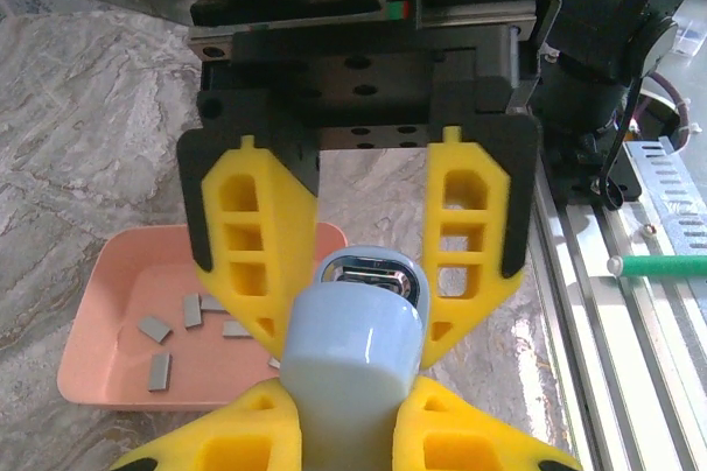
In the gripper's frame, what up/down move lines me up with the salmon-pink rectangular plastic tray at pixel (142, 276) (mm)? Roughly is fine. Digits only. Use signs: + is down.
111
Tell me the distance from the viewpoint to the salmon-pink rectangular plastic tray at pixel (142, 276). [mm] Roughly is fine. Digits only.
366
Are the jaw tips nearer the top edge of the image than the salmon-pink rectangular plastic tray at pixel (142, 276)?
no
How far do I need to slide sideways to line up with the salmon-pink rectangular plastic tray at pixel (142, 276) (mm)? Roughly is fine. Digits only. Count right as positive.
-162
